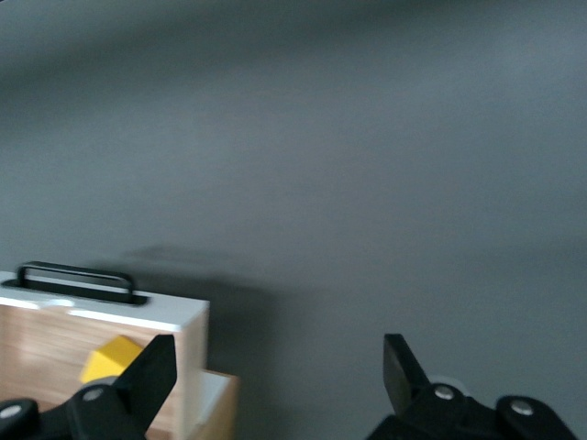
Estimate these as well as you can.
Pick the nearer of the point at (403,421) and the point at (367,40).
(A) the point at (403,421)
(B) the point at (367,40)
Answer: A
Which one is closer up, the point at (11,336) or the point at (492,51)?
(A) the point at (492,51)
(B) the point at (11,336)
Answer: A
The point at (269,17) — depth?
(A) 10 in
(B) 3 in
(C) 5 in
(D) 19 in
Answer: D
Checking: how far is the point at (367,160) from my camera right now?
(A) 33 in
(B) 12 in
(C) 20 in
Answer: C
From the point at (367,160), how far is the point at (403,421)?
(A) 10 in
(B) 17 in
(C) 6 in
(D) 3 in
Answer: B
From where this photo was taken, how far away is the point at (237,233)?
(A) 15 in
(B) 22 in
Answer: B
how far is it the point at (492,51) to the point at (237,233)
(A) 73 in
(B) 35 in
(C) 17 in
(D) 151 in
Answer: C
